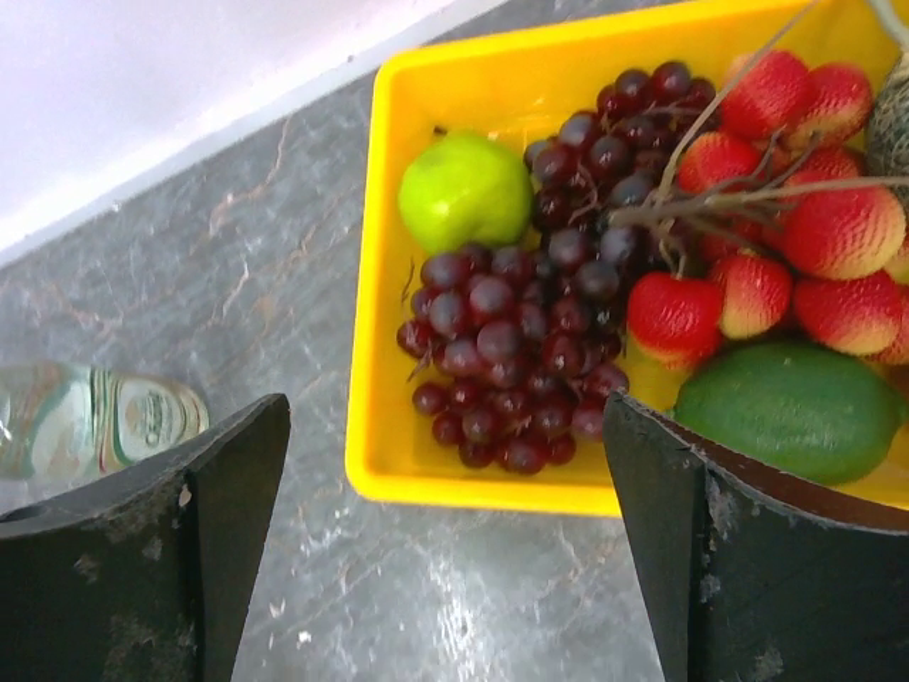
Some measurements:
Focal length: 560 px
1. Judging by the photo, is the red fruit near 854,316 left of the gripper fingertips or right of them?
right
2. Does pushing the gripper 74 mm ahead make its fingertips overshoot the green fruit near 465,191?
No.
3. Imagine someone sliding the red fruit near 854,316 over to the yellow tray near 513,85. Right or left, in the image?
left
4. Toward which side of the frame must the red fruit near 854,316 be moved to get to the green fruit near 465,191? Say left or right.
left
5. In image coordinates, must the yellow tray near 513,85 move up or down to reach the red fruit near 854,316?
down
